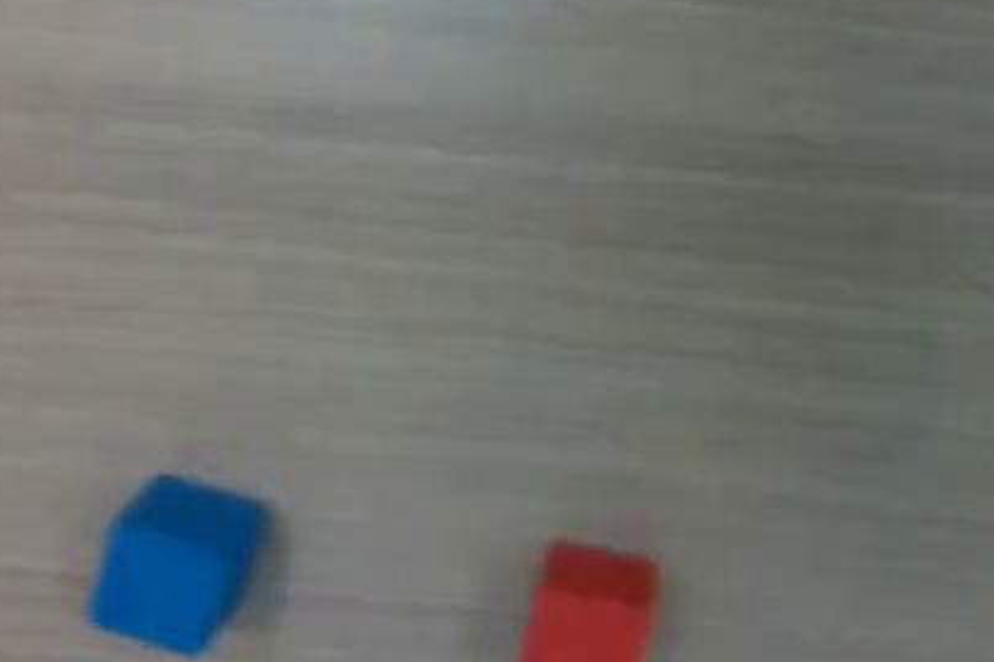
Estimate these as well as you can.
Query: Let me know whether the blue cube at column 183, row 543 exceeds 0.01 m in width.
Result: yes
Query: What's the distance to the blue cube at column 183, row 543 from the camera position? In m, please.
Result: around 0.312 m
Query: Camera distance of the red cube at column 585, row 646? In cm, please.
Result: around 31.5 cm
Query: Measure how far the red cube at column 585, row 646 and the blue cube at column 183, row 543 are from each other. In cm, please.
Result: around 8.6 cm
